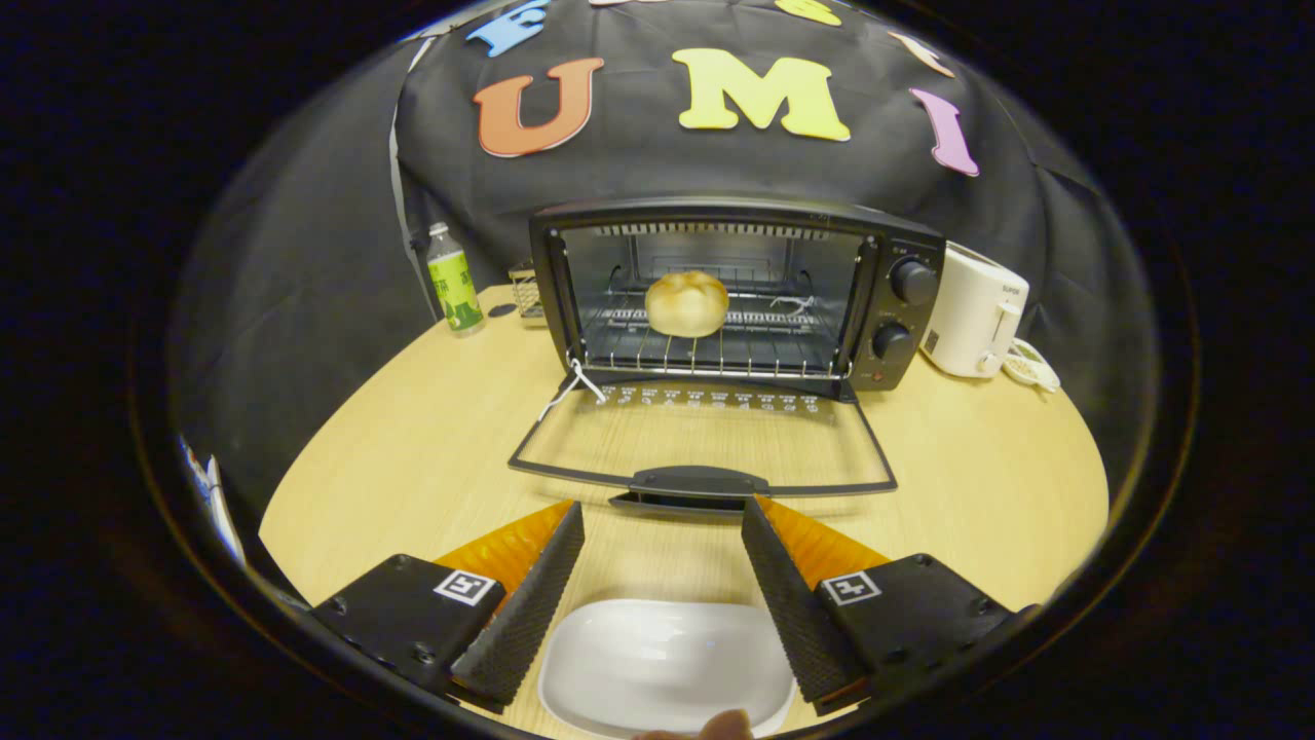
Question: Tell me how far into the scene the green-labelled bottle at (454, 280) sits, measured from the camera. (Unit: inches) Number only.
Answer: 15.6

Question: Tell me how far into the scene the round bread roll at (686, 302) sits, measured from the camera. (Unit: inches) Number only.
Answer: 10.4

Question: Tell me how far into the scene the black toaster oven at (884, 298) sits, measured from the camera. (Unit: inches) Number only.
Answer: 8.4

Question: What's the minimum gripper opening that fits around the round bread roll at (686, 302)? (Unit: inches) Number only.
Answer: 2.8

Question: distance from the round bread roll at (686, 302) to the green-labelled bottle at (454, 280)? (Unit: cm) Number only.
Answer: 36.8

